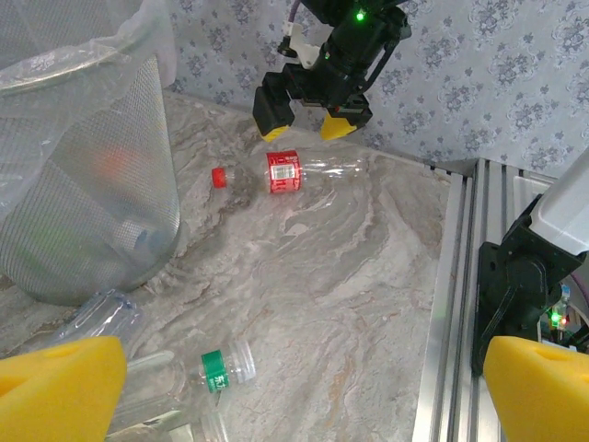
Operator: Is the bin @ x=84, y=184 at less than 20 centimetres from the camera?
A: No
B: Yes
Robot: A: No
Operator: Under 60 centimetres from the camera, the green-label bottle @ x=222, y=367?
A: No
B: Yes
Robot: B: Yes
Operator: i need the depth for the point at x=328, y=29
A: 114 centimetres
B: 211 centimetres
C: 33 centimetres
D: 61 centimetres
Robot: D: 61 centimetres
